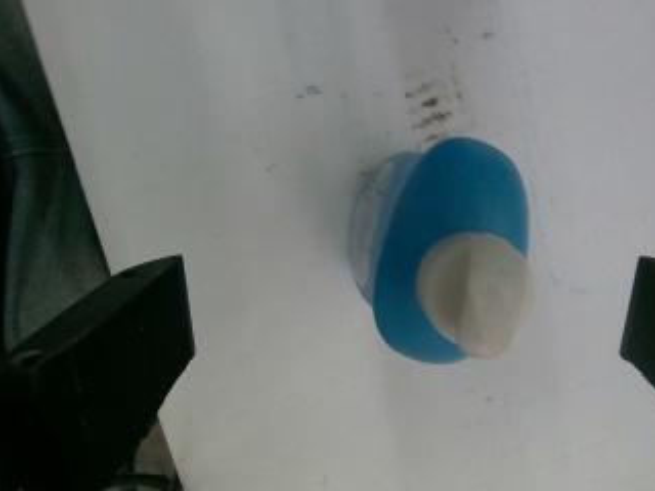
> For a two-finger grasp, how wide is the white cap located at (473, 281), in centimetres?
I'd put it at 3.2 cm.
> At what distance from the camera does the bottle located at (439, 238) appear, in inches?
5.5 in.
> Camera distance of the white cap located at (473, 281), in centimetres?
I'd estimate 11.9 cm.
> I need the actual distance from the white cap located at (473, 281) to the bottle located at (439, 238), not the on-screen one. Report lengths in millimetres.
26 mm
